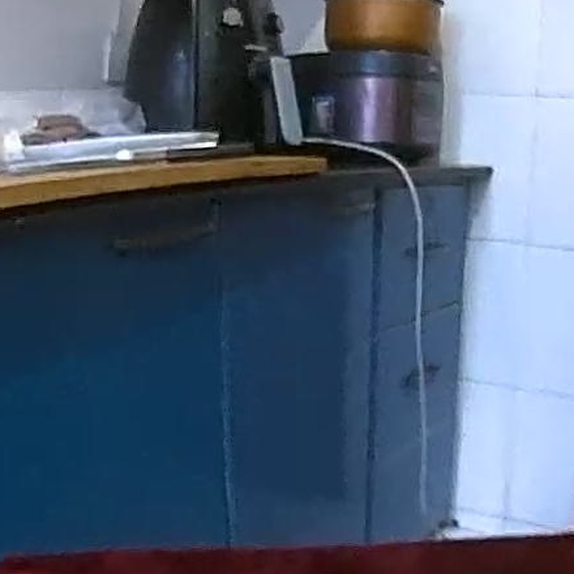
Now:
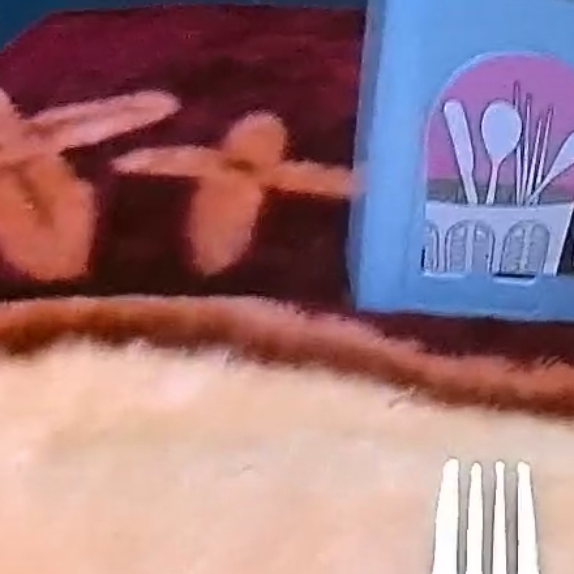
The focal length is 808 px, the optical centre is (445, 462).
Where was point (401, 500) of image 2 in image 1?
out of view
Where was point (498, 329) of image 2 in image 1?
out of view
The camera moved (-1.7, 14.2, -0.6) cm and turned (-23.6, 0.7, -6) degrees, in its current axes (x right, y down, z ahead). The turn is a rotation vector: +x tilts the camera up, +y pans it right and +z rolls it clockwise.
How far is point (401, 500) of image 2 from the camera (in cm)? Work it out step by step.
Match in image 1: out of view, so can't triangulate
Depth by eye ~ 18.8 cm
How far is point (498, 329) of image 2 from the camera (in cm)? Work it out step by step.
Match in image 1: out of view, so can't triangulate
Depth by eye ~ 24.2 cm
